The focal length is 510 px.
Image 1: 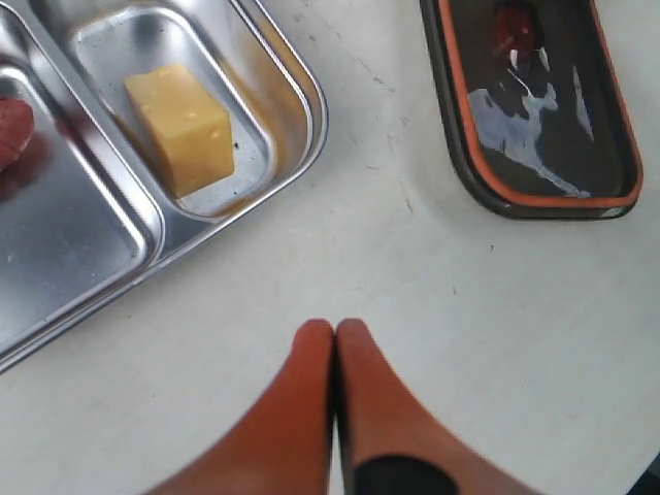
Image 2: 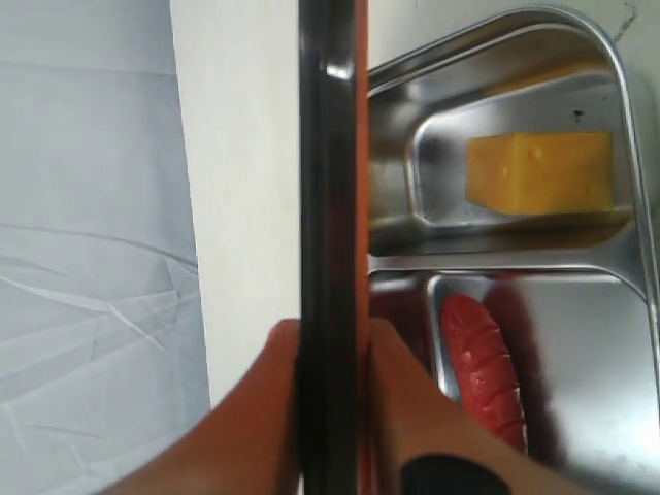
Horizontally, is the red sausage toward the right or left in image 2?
right
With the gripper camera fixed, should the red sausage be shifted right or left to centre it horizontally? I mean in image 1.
right
